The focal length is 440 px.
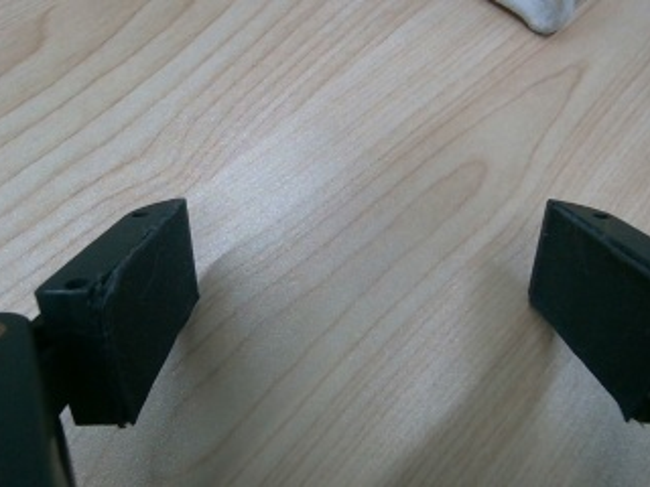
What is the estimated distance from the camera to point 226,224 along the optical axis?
0.390ft

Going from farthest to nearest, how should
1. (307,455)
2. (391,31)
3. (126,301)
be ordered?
(391,31) > (307,455) > (126,301)

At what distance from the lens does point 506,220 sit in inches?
4.68

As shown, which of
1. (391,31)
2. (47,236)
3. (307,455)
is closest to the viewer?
(307,455)

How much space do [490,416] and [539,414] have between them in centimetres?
1.2

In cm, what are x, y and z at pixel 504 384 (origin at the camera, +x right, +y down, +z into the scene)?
(4.3, 3.3, 10.3)

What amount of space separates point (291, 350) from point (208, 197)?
4.8 centimetres

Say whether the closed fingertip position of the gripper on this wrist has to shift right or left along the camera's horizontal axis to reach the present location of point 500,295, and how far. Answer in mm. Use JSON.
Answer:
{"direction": "right", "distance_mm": 37}

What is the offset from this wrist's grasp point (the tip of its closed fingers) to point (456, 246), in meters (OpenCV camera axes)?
(0.027, 0.005, 0.008)

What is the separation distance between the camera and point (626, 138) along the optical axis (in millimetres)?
129

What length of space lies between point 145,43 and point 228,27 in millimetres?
27

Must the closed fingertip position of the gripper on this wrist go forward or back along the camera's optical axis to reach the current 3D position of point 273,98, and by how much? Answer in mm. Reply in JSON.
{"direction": "forward", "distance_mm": 27}

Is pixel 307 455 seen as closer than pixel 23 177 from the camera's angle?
Yes

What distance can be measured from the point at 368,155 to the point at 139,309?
3.05 inches

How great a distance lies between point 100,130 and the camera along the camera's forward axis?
0.428ft

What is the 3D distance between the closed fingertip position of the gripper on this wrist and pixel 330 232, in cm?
1.2

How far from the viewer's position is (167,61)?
0.141 metres

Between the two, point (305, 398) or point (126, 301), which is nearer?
point (126, 301)

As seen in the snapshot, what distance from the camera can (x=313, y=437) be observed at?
9.9 centimetres

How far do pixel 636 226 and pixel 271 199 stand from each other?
0.101m

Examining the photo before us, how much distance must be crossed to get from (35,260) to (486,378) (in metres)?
0.117

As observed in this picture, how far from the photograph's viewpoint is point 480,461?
97 mm

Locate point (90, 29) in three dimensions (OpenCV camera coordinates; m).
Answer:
(-0.077, -0.070, 0.146)

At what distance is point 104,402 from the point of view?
0.227ft

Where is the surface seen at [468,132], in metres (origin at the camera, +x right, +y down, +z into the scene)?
(0.043, -0.033, 0.130)

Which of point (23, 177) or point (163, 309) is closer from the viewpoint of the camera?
point (163, 309)

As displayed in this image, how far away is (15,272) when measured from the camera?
0.114 m
